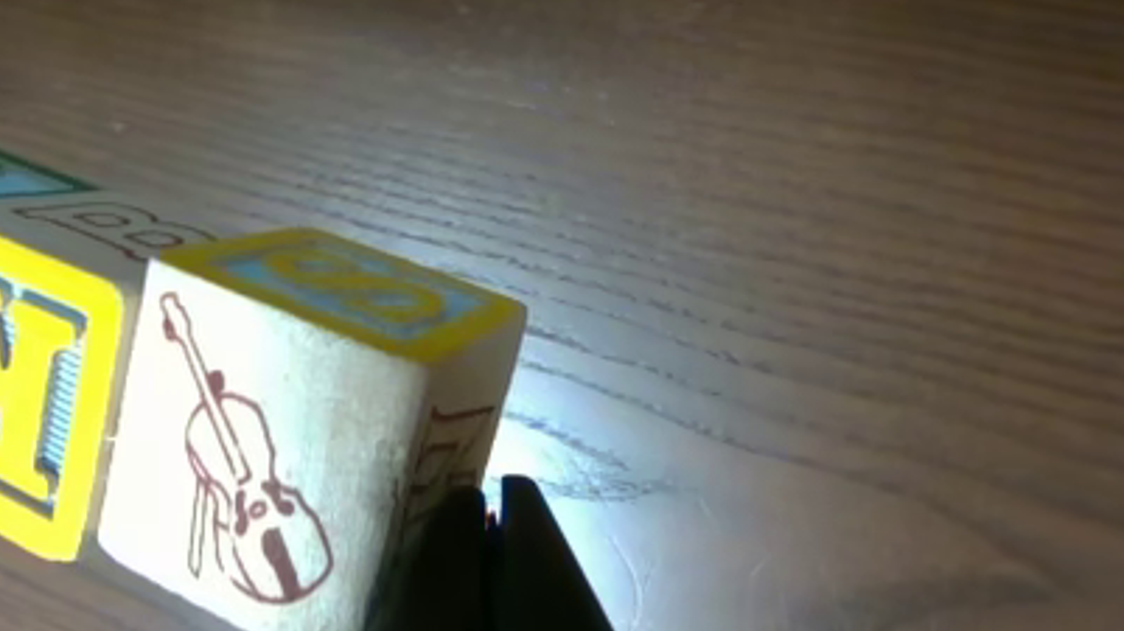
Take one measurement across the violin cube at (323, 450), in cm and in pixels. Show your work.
Actual size ≈ 3.2 cm
Endpoints: (127, 380), (444, 493)
Apparent size = √((444 - 127)² + (493 - 380)²) = 337 px
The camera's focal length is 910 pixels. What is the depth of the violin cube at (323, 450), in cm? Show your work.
Distance = focal length · actual size / apparent size = 910 · 3.2 / 337 = 8.6 cm
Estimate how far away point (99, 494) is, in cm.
9.0
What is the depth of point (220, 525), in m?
0.084
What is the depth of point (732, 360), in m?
0.211
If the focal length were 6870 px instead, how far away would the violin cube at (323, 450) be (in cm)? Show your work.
Distance = focal length · actual size / apparent size = 6870 · 3.2 / 337 = 65.2 cm
